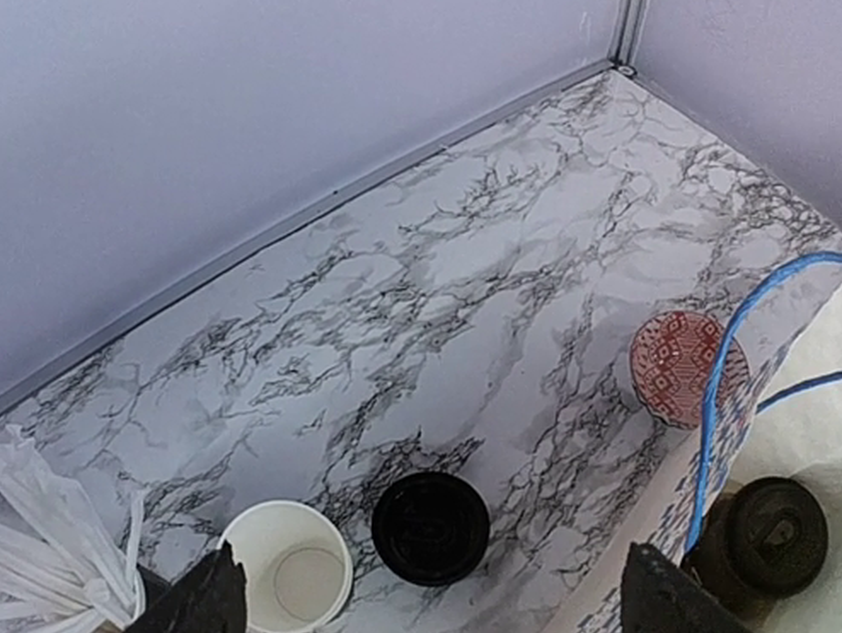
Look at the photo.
[request] distance from fingertips to the open cup located at (288, 586)?
[reply] 0.380m
[request] By how much should the gripper move forward to bring its tips level with the straws located at (7, 563)?
[reply] 0.117m
[request] To get my fingers lined up with the straws located at (7, 563), which way and how far do I move sideways?
[reply] Left 0.283m
